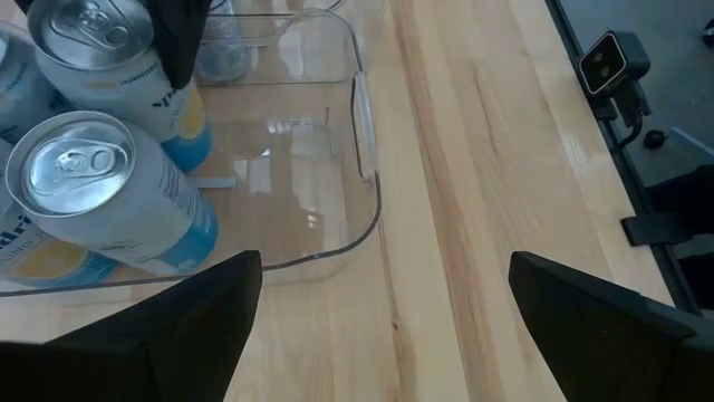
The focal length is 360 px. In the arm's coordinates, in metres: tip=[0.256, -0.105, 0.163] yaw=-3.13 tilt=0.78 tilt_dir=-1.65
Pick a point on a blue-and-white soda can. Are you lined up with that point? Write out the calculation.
Blue-and-white soda can: at (34, 102)
Spot straight below the gripper: (353, 328)
Error right in the image: about -0.182 m
Error up in the image: about 0.102 m
Image right, in the arm's axes = (cos(yaw), sin(yaw)) = (cos(-3.13), sin(-3.13)) = (-1.000, -0.012)
Image up, in the arm's axes = (-sin(yaw), cos(yaw)) = (0.012, -1.000)
Move = error right * image right + error up * image up = -0.182 * (-1.000, -0.012) + 0.102 * (0.012, -1.000) = (0.183, -0.100) m
New position = tip + move = (0.256, -0.105) + (0.183, -0.100) = (0.439, -0.205) m
Length of the move = sqrt(0.183^2 + (-0.100)^2) = 0.209 m
Lined up (within 0.02 m)? 0.209 >= 0.02, so no
